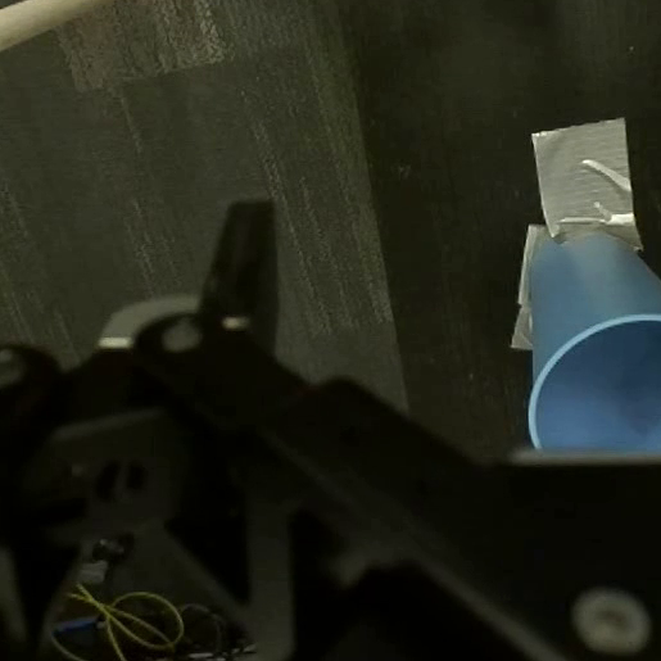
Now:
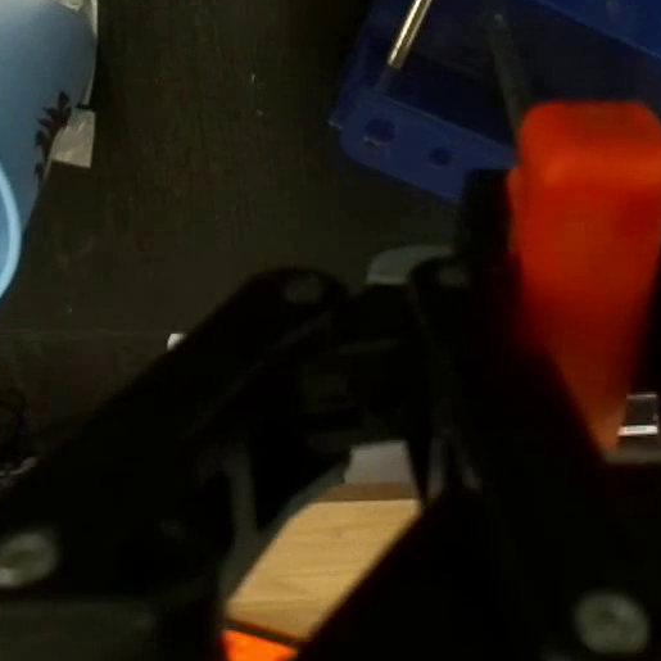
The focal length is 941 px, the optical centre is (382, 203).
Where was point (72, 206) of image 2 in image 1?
hidden
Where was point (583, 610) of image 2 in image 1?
on the gripper
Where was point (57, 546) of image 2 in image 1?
on the gripper
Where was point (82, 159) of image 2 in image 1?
hidden
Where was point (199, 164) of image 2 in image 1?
out of view
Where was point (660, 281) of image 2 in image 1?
on the gripper
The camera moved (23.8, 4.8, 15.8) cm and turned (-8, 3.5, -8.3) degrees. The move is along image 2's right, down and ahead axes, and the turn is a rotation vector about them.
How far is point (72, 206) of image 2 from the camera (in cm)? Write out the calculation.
Same point in image 1: hidden, so can't triangulate
Depth ≈ 44.5 cm
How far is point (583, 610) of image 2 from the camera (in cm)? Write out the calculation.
Same point in image 1: it moves with the camera, so can't triangulate
Depth ≈ 6.7 cm
